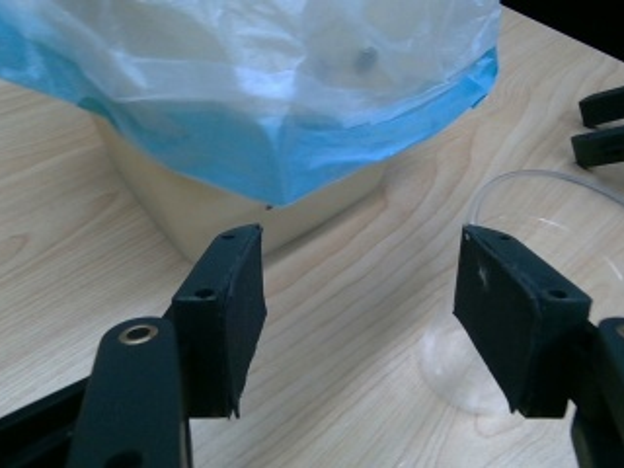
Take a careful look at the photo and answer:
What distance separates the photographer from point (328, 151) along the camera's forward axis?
0.140m

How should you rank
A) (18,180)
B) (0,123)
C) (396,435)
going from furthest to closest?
(0,123) → (18,180) → (396,435)

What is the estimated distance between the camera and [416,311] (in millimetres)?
220

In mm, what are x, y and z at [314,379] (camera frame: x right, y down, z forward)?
(1, 66, 193)

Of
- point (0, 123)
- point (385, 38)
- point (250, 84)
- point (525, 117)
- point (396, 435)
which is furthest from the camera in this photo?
point (525, 117)

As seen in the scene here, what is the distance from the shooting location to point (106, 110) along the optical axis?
143 millimetres

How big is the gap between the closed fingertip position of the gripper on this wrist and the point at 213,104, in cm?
5.8

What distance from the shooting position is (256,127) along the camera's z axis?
0.378 feet

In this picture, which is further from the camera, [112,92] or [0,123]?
[0,123]

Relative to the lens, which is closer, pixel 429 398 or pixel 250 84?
pixel 250 84

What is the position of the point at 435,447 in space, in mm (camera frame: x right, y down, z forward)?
(53, 91, 179)

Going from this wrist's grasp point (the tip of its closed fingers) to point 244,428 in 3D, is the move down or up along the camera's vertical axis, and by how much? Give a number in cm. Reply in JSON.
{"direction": "down", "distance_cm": 7.4}

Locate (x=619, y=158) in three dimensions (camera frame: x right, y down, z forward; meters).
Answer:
(0.210, -0.051, 0.283)

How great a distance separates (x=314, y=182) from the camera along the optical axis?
132mm

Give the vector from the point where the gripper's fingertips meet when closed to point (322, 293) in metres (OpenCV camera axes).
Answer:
(-0.006, 0.024, 0.108)

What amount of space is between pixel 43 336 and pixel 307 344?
0.121 meters

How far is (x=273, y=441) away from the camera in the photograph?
6.91 inches

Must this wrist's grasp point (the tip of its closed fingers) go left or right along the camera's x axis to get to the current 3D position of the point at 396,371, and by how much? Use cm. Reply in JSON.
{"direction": "right", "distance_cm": 2.8}

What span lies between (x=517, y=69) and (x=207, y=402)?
0.418 m

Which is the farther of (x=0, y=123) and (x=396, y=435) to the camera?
(x=0, y=123)

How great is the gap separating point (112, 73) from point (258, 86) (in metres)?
0.043

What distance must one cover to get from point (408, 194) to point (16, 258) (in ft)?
0.735

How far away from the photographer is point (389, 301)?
8.75 inches

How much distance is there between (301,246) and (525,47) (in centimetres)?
33.9

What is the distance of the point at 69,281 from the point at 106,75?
13.1cm

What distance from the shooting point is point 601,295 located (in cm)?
23.5

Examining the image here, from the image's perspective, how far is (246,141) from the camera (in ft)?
0.391
